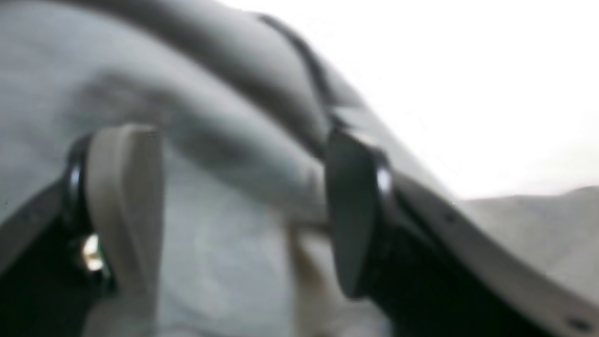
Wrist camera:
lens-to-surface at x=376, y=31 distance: 0.157m
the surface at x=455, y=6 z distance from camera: 0.171m
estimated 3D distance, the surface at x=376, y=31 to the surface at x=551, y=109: 0.092m
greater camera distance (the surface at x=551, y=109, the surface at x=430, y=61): the surface at x=551, y=109
